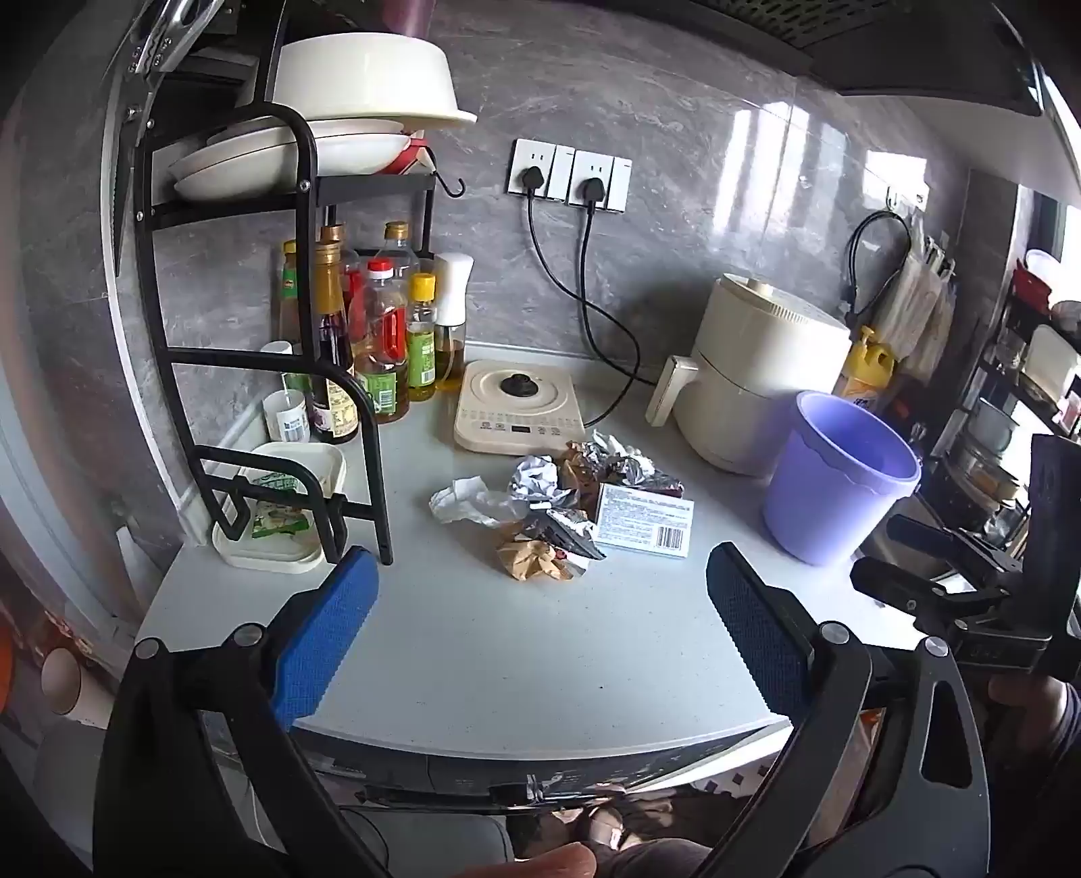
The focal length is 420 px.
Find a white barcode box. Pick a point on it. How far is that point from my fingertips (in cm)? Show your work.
Where the fingertips would meet: pixel (539, 541), depth: about 13.1 cm
White barcode box: pixel (632, 519), depth: about 42.2 cm
Ahead = object depth - fingertip depth = 42.2 - 13.1 = 29.1 cm
Right of the fingertips: about 9.7 cm
Down from the fingertips: about 5.6 cm
Total distance = sqrt(ahead^2 + right^2 + down^2) = sqrt(29.1^2 + 9.7^2 + 5.6^2) = 31.2 cm
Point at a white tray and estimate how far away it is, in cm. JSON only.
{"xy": [283, 553], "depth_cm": 32.4}
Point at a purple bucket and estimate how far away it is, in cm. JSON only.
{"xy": [846, 467], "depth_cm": 34.3}
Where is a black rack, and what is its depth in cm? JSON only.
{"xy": [313, 193], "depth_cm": 18.7}
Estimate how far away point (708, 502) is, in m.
0.512
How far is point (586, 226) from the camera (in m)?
0.572
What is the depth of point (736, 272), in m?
0.626
